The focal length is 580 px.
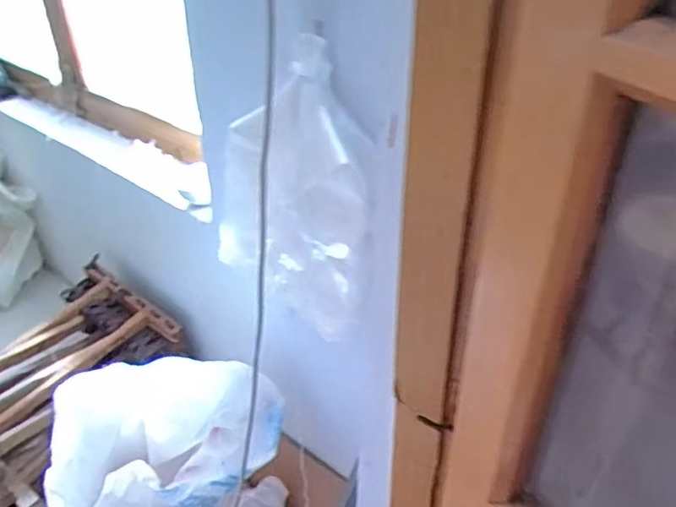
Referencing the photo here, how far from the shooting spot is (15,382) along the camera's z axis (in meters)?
1.060

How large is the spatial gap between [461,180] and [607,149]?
14.0 cm

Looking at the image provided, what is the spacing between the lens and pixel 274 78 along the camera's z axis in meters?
0.645

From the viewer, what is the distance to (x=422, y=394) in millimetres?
578

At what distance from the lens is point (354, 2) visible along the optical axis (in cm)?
62.4

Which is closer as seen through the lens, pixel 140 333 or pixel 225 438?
pixel 225 438

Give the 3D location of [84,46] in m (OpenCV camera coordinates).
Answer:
(-0.543, -0.444, 1.251)

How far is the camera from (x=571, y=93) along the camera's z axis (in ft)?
0.991

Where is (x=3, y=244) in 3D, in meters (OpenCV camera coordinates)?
(-0.913, -0.024, 1.592)

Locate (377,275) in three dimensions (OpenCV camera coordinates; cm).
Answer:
(4.4, 2.4, 65.0)

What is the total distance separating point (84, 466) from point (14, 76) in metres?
1.105

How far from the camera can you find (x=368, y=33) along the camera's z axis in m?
0.634

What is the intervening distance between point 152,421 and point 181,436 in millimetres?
70

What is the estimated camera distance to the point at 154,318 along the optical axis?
114.4cm

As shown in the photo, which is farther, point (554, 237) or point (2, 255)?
point (2, 255)

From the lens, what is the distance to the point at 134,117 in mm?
1204

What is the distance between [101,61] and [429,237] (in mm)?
1085

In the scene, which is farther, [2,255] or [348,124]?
[2,255]

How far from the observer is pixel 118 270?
124.2 centimetres

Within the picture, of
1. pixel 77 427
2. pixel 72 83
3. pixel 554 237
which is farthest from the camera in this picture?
pixel 72 83

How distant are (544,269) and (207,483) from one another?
0.709 meters

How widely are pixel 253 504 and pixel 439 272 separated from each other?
2.635 ft

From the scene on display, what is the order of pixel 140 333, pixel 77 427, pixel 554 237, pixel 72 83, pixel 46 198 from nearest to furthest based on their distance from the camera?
pixel 554 237 → pixel 77 427 → pixel 140 333 → pixel 72 83 → pixel 46 198
